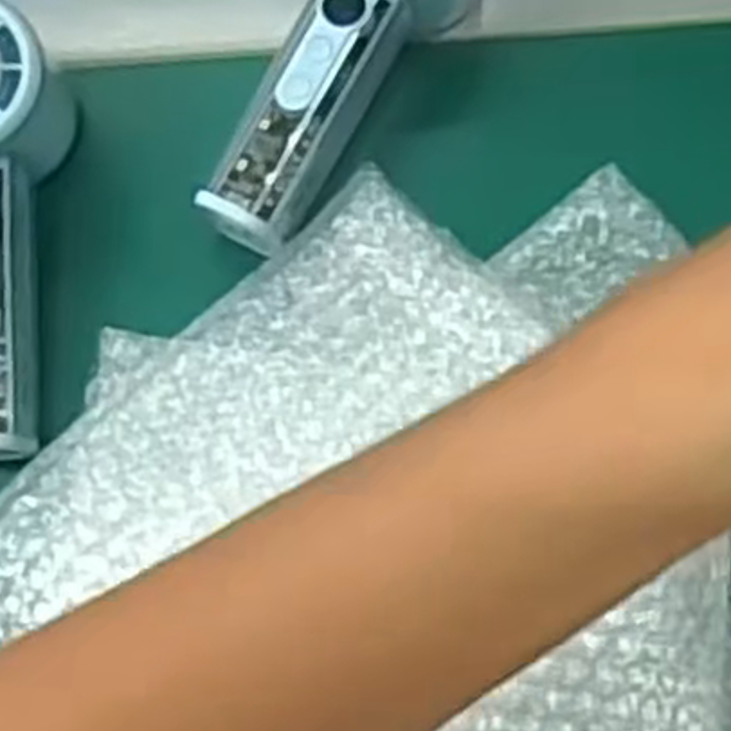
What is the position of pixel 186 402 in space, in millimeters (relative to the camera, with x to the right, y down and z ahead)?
(-59, 12, 434)

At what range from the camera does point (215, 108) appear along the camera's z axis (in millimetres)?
499

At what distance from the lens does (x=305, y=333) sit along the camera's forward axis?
442 mm

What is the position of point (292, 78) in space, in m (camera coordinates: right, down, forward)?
(-0.025, -0.098, 0.439)

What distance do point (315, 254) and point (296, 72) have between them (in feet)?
0.207

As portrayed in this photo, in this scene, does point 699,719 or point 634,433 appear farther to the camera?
point 699,719

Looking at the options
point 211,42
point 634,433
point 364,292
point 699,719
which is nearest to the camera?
point 634,433

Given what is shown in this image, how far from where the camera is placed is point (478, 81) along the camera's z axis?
496 mm

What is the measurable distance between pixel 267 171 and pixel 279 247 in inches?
1.16

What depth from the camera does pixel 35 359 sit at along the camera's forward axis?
0.456 meters

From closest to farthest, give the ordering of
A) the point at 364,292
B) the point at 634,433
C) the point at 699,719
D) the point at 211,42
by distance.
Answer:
1. the point at 634,433
2. the point at 699,719
3. the point at 364,292
4. the point at 211,42

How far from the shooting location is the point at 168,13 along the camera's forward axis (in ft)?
1.630

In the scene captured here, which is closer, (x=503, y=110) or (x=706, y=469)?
(x=706, y=469)

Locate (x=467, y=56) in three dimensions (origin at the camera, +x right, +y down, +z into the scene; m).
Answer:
(0.039, -0.118, 0.491)

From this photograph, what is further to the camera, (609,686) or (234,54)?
(234,54)

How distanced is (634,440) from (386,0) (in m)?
0.309

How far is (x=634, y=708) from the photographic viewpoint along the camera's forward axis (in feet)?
1.326

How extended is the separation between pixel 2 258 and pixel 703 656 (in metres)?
0.261

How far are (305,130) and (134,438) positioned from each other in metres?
0.119

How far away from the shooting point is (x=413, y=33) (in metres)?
0.481

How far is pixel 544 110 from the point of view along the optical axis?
50.8 centimetres

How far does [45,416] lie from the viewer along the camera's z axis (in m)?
0.454

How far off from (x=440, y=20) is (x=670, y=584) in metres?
0.223
